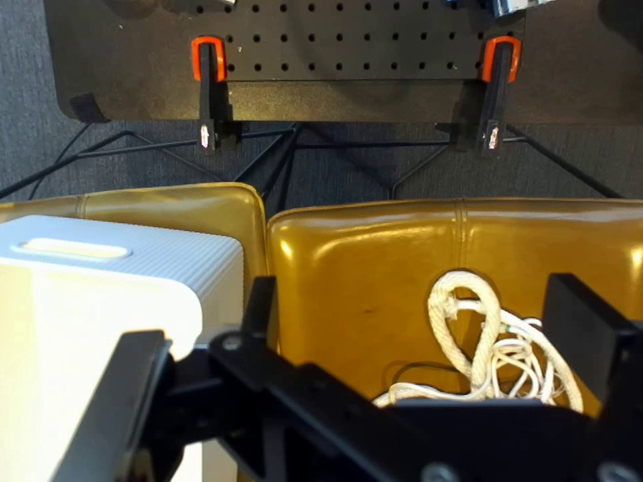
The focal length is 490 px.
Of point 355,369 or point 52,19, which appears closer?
point 52,19

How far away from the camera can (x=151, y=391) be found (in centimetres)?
9.7

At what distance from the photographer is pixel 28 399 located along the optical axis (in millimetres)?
632

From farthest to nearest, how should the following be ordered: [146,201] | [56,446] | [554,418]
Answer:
[56,446] > [146,201] > [554,418]

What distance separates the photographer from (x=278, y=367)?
3.95 inches

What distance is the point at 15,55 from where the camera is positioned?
4.048 ft

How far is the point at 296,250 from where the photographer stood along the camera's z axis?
560 mm

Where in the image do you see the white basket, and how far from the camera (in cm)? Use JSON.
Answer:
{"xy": [171, 251], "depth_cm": 47.9}

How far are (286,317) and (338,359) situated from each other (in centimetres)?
8.8

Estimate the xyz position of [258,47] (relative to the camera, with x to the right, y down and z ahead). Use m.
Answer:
(-0.058, -0.178, 0.452)

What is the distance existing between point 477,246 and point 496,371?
168 mm

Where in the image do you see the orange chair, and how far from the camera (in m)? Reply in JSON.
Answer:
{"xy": [358, 268], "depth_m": 0.575}

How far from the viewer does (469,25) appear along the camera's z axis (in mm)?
439

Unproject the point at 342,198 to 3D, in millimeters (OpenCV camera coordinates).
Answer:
(56, -113, 1309)

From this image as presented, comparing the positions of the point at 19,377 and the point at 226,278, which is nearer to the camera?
the point at 226,278

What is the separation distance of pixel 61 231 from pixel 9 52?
991 mm

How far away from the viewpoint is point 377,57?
1.475ft

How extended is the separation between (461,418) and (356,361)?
538 mm

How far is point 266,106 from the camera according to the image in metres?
0.475

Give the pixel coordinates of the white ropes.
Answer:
(487, 341)
